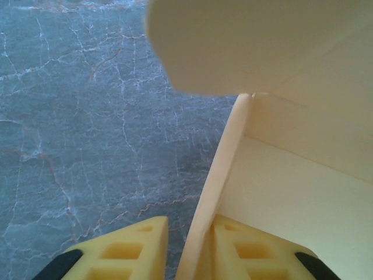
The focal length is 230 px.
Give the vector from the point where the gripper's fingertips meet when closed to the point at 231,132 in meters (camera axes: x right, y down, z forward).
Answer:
(0.020, -0.038, 0.007)

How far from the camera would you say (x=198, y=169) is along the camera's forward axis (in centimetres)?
12.7

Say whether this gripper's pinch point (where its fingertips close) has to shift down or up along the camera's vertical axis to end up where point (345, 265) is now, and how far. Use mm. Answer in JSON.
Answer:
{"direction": "down", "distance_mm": 28}

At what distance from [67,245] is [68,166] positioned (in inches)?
1.56

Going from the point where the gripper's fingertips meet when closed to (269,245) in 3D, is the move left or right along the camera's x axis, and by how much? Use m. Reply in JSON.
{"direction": "right", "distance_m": 0.024}

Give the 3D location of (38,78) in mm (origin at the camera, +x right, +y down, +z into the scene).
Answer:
(-88, -38, 137)

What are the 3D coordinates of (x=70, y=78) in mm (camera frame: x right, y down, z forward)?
(-69, -38, 139)

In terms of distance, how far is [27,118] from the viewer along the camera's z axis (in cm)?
13.0

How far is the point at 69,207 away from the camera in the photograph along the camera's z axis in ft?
0.384

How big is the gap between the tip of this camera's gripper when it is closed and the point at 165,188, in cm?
3.3

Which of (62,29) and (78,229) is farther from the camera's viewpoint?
(62,29)

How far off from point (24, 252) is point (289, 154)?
0.473ft

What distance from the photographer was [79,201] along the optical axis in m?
0.118

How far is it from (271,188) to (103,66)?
12.1 centimetres

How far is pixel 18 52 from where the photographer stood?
0.142m

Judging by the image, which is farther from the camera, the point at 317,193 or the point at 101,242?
the point at 317,193

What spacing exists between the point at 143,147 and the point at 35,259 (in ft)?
0.245

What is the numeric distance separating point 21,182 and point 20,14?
112 millimetres

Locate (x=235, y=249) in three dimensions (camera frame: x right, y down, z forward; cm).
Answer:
(1.5, 3.2, 6.8)

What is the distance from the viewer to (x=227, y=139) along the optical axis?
10.0cm

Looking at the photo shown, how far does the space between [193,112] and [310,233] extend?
3.51 inches

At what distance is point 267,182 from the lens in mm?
120

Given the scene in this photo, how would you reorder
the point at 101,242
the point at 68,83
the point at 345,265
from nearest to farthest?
1. the point at 101,242
2. the point at 345,265
3. the point at 68,83

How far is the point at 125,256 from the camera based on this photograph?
72 millimetres

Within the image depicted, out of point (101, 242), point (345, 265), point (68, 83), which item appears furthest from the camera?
point (68, 83)

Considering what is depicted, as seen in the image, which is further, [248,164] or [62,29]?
[62,29]

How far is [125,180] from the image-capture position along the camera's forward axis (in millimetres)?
123
